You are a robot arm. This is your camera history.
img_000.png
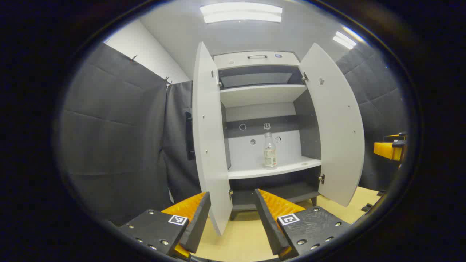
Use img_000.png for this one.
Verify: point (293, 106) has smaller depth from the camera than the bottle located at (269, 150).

nope

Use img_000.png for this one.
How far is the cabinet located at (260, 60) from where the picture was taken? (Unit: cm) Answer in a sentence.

The camera is 55.4 cm from the cabinet located at (260, 60).

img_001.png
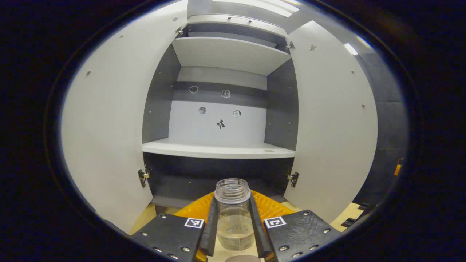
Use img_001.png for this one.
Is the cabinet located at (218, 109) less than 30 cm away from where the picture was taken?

nope

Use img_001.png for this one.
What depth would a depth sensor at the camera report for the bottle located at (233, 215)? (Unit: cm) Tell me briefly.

Approximately 9.3 cm.

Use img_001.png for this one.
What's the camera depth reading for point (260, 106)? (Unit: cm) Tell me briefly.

Somewhere near 61.8 cm.

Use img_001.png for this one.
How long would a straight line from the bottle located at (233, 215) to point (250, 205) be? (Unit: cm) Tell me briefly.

Around 2.2 cm.

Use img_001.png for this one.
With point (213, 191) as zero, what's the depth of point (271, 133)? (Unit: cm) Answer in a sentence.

I'd say 15.4 cm.

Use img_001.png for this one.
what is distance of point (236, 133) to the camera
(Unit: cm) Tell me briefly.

Roughly 59.9 cm from the viewpoint.

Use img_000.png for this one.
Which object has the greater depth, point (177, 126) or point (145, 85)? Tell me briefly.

Farther: point (177, 126)

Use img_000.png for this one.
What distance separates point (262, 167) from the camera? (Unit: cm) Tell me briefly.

About 64.5 cm from the camera.

